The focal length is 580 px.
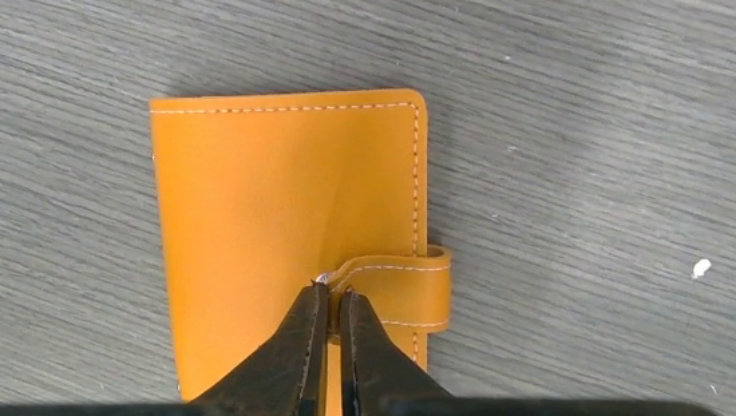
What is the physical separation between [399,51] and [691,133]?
0.078 metres

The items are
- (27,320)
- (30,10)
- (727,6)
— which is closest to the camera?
(727,6)

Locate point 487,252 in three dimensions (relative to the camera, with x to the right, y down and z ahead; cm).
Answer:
(3.4, 1.3, 16.6)

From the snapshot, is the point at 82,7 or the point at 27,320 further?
the point at 27,320

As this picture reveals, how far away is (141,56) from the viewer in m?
0.166

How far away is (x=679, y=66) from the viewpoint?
149mm

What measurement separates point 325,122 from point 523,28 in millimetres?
56

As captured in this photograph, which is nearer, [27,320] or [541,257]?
[541,257]

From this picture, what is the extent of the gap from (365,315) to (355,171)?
42mm

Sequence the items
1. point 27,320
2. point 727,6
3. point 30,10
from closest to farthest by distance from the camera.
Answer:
point 727,6, point 30,10, point 27,320

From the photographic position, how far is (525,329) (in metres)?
0.170

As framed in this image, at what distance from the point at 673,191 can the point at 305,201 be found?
9.7cm

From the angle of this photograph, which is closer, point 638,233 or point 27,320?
point 638,233

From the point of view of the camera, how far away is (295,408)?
0.074 meters

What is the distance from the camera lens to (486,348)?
0.173m

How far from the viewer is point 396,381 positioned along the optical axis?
0.087m

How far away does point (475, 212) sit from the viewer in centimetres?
16.4

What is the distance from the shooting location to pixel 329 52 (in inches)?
6.27

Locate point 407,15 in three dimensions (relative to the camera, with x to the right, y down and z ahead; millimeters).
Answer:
(10, -50, 155)

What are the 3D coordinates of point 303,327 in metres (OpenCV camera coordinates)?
(-0.013, 0.024, 0.114)

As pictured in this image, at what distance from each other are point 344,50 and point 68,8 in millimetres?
81

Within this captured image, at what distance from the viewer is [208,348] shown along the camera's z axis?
0.165 m

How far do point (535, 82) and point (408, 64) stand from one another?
0.110 ft
